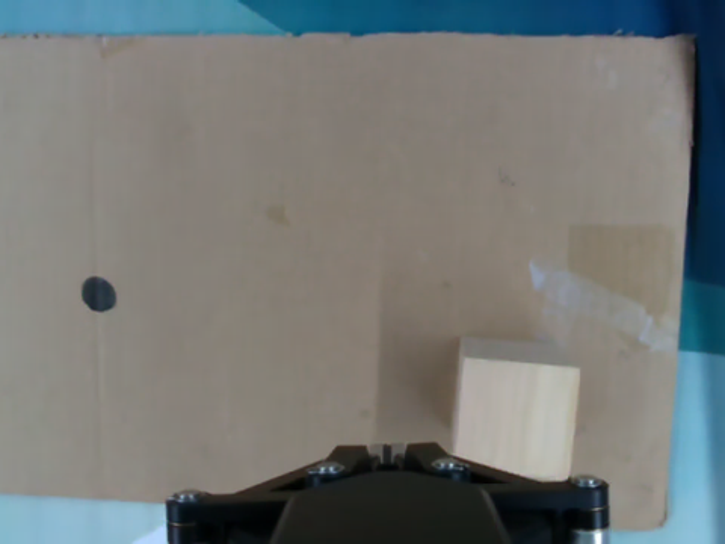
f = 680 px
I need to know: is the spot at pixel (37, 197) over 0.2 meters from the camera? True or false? True.
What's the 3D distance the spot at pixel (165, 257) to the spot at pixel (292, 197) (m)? About 0.087 meters.
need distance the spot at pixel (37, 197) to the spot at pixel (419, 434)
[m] About 0.277 meters.
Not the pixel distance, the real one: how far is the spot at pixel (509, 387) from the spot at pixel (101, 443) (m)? About 0.264 meters.
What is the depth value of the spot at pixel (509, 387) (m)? About 0.348 meters.
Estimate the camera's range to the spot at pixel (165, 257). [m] About 0.426 meters.
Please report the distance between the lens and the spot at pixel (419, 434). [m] About 0.418 meters.
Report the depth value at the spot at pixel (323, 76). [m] About 0.408 meters.
